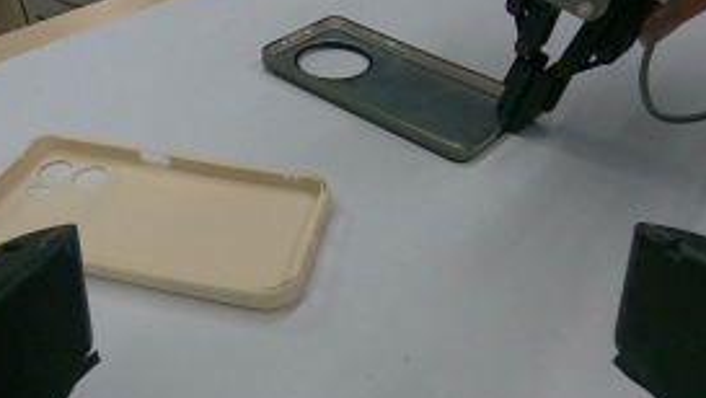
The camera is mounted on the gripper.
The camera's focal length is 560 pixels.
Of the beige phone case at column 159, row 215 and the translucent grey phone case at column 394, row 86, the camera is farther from the translucent grey phone case.
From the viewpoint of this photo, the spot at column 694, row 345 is 8 centimeters away.
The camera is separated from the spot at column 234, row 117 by 34 centimeters.
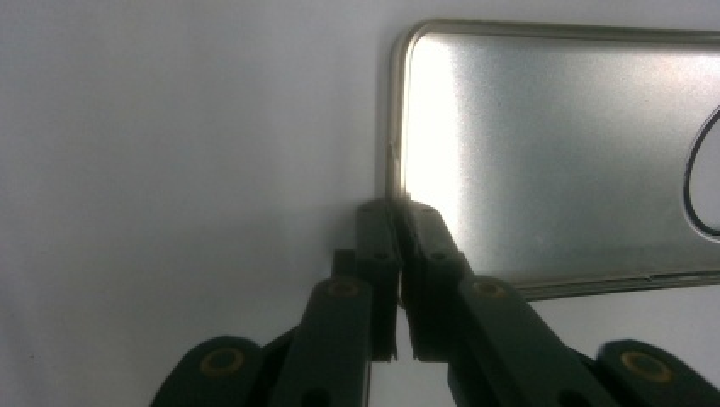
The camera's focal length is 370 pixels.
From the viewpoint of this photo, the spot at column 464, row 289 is 7 centimeters away.
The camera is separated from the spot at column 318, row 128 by 10 centimeters.
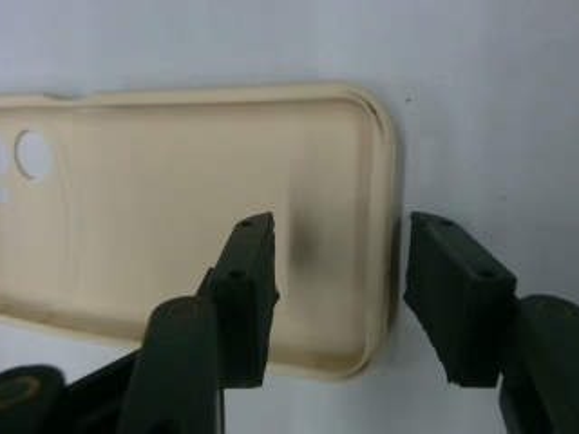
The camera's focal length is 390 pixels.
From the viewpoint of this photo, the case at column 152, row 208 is 14 centimeters away.
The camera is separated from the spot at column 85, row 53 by 14 centimeters.
